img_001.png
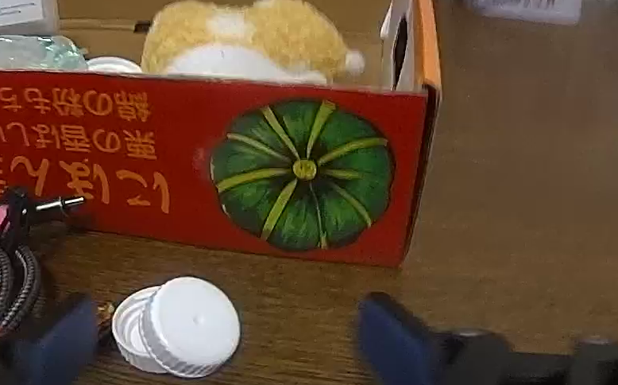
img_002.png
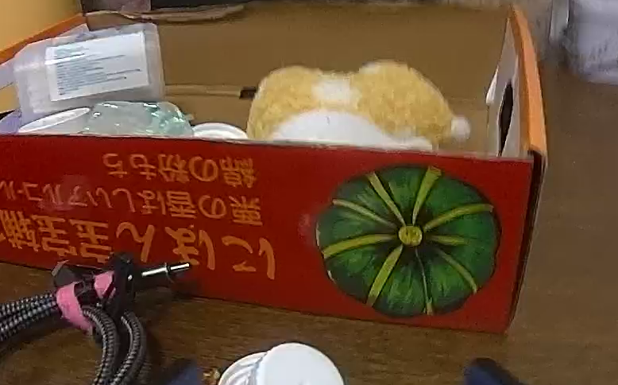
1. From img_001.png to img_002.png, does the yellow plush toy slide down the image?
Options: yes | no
yes
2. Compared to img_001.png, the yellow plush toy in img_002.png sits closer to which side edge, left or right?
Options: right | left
right
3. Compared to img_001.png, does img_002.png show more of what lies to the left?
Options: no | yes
yes
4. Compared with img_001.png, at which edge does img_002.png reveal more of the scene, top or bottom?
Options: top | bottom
top
